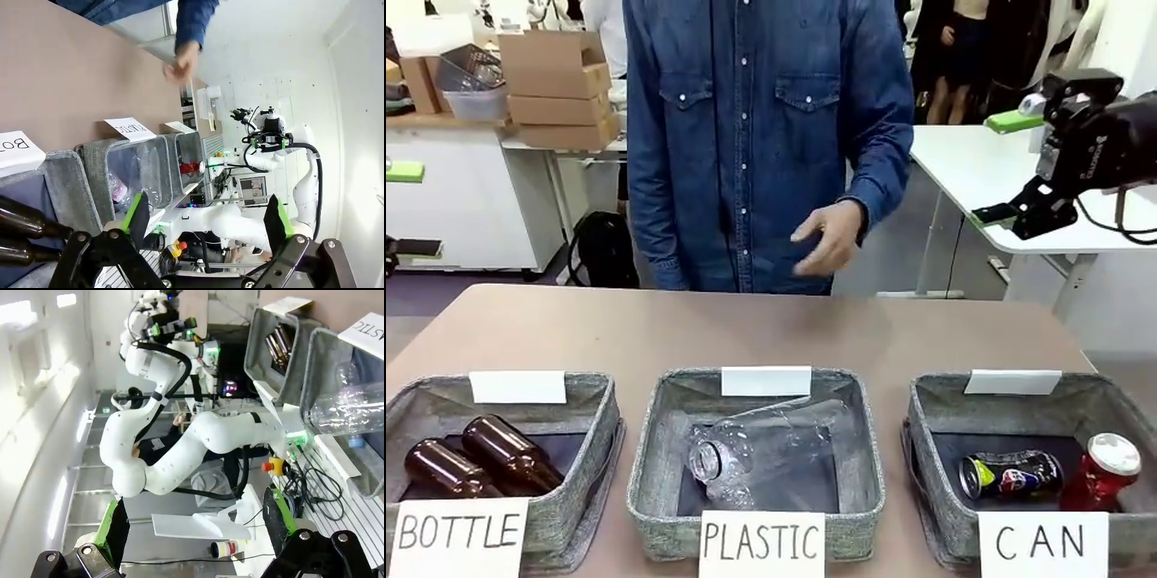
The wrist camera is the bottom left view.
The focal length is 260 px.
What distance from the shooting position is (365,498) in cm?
34.5

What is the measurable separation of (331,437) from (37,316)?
3219mm

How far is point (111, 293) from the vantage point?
14.888 ft

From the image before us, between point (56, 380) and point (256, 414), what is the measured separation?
3079mm

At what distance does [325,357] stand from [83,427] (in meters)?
4.34

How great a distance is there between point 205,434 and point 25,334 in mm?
2532

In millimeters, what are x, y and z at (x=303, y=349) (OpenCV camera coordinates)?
(254, -194, 530)

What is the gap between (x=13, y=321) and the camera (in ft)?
6.25

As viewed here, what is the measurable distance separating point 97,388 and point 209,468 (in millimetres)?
3869

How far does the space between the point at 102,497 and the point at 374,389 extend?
3353 mm

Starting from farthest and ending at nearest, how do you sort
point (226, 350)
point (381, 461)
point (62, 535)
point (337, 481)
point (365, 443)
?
point (62, 535)
point (226, 350)
point (337, 481)
point (365, 443)
point (381, 461)

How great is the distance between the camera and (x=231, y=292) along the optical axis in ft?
7.39

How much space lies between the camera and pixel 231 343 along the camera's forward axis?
1.86m

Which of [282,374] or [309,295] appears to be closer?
[309,295]

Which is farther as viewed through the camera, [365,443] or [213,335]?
[213,335]

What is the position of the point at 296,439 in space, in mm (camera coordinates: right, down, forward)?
(365, 17, 855)

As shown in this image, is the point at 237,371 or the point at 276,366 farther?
the point at 237,371

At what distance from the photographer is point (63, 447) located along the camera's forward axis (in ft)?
10.87

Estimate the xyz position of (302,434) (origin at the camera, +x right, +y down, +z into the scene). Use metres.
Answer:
(0.382, 0.000, 0.838)

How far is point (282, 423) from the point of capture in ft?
2.79

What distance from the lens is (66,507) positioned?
9.515 ft

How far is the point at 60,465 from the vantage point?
3120 millimetres

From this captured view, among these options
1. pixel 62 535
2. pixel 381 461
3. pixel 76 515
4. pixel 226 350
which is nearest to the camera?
pixel 381 461
